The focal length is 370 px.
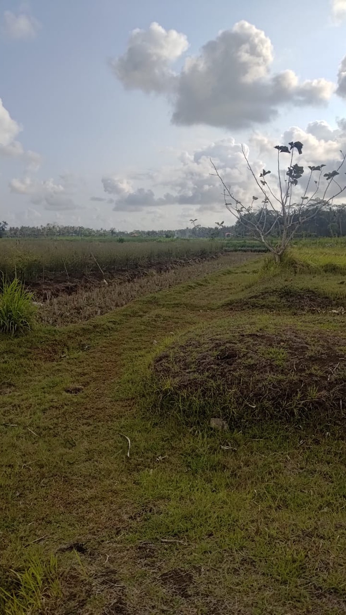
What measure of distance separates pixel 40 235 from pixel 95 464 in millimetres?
32282

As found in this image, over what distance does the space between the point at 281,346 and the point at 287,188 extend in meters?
7.74

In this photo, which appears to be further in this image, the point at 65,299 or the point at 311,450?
the point at 65,299

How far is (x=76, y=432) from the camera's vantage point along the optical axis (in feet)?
10.0

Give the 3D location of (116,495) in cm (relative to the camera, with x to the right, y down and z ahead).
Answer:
(-35, 116, 229)

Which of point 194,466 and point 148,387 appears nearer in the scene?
point 194,466

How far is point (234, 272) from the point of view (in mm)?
13438

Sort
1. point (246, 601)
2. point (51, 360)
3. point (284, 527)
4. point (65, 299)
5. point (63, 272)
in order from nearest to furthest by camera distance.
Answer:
point (246, 601), point (284, 527), point (51, 360), point (65, 299), point (63, 272)

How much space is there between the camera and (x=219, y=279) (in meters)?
11.7

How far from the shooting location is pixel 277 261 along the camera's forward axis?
10289mm

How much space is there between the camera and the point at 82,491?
2.34 metres

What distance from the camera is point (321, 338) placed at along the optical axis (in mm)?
3965

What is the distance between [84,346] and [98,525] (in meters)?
3.22

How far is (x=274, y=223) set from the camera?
10.2m

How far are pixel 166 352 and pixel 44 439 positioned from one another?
158 cm

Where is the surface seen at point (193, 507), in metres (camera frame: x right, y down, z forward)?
(0.12, 1.16, 2.16)

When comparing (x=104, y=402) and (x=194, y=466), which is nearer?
(x=194, y=466)

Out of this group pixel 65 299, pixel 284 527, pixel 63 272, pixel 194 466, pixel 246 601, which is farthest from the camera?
pixel 63 272

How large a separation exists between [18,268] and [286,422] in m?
7.51

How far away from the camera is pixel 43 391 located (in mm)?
3832

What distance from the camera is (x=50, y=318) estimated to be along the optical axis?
6.16m

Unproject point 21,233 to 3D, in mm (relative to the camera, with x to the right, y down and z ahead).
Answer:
(-14362, -6996, 35312)

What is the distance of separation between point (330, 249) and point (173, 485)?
1557 centimetres
